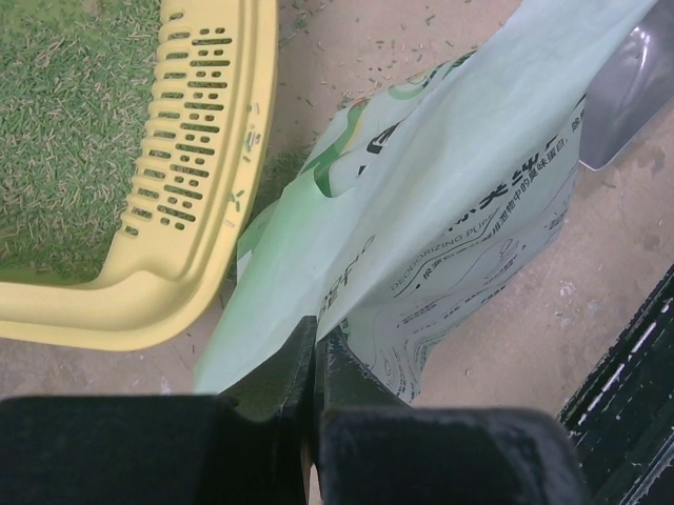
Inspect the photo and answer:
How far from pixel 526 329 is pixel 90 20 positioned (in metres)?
0.43

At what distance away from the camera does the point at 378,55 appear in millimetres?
326

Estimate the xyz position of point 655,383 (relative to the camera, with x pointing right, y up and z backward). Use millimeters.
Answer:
(237, -97, -307)

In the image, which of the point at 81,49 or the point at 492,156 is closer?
the point at 492,156

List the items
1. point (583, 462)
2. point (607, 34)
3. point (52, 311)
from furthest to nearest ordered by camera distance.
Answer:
point (583, 462)
point (52, 311)
point (607, 34)

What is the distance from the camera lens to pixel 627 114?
304 mm

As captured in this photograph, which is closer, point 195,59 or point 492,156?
point 492,156

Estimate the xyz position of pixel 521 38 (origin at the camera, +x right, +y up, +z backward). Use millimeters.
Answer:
(50, 60, -112)

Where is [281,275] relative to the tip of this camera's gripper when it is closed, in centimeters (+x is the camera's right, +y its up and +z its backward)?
(-1.6, 1.7, -1.8)

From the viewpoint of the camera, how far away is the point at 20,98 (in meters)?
0.32

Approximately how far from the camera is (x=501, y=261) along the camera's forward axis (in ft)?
0.62

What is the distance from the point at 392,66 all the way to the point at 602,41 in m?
0.25

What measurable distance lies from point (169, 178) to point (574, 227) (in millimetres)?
293

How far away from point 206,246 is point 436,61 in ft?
0.76

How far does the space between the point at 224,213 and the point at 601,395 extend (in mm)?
306

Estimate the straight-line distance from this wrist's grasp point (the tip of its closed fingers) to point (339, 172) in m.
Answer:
0.06

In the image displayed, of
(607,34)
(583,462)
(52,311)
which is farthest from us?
(583,462)

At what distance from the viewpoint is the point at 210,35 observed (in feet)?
0.78

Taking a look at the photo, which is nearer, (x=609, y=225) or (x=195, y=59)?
(x=195, y=59)

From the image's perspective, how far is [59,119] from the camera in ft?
1.04

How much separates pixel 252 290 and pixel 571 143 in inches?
5.50

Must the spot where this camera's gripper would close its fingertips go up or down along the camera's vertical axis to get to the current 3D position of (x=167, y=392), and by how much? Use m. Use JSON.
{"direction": "down", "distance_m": 0.084}

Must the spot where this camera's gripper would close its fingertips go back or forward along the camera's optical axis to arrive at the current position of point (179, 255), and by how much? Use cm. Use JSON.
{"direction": "forward", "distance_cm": 8.2}

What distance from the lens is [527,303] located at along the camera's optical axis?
0.32m

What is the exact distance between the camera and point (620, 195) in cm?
31.6

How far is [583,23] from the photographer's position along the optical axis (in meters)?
0.10

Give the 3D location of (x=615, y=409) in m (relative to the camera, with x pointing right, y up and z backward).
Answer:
(0.208, -0.117, -0.308)
